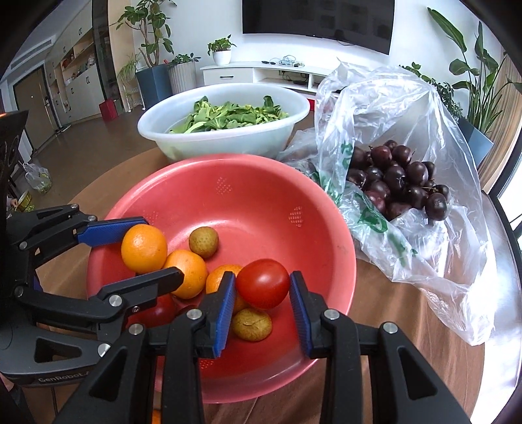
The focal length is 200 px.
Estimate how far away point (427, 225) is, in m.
0.154
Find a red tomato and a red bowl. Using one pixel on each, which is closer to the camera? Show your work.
Red tomato: pixel (263, 281), depth ≈ 11.0 cm
Red bowl: pixel (265, 209), depth ≈ 19.0 cm
Comparison: 11.0 < 19.0
Closer to the camera: red tomato
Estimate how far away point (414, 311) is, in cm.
13.8
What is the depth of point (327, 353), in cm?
6.4
